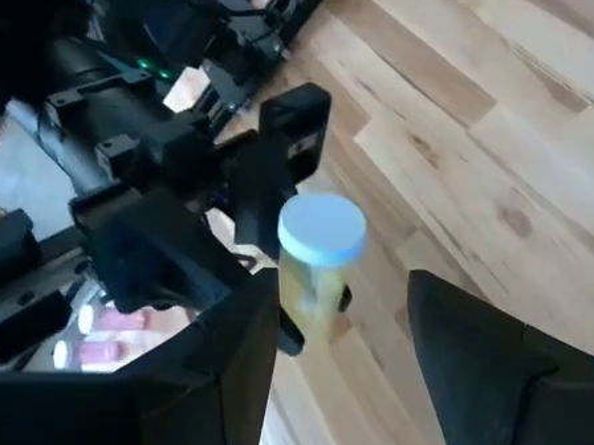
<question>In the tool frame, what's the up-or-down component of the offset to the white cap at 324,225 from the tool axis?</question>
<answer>Up: 0.8 cm</answer>
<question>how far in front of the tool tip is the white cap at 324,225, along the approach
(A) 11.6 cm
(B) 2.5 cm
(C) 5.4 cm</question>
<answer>(B) 2.5 cm</answer>
